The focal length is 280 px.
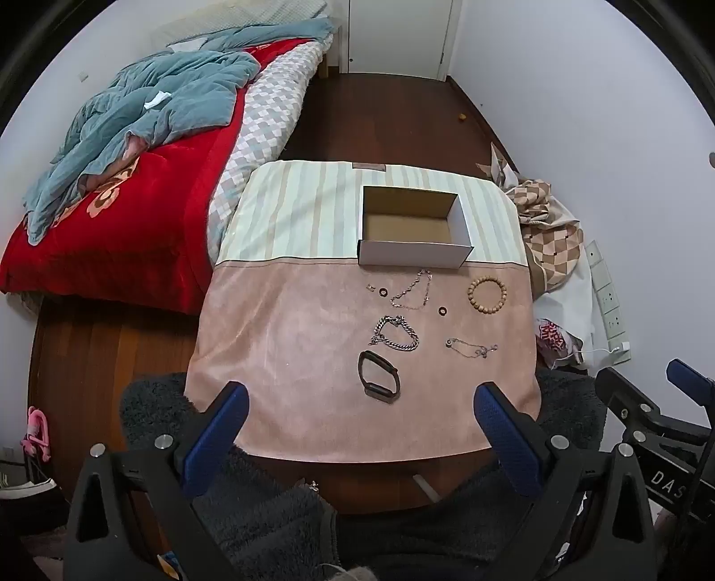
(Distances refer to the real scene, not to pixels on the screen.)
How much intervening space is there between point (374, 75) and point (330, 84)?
44.3cm

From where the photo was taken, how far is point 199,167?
475 millimetres

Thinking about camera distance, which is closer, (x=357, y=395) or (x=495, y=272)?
(x=357, y=395)

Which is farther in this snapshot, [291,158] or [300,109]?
[291,158]

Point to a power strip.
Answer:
(610,304)

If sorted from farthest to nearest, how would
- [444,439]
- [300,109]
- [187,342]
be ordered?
[187,342]
[300,109]
[444,439]

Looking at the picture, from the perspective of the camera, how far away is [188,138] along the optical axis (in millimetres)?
540

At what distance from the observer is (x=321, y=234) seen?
0.477 meters

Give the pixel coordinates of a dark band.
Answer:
(378, 380)

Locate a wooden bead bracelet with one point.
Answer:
[487,291]

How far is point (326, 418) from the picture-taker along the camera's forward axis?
0.356 metres

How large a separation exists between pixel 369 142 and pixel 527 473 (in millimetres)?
1515

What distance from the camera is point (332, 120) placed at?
1364 millimetres

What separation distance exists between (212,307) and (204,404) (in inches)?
6.32

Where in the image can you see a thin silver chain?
[414, 291]

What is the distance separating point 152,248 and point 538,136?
152.4 centimetres

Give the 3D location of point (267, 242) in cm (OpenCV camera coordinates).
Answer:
(-16.4, -11.0, 46.4)

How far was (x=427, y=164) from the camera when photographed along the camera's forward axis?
4.041ft

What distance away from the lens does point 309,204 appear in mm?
500

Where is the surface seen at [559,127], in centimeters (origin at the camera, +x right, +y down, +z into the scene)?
(84.6, -74.5, 74.1)

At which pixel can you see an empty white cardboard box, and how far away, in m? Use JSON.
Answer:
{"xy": [414, 256], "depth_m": 0.427}

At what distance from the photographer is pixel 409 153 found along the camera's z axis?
1258 millimetres

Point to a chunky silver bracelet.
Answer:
(396,334)
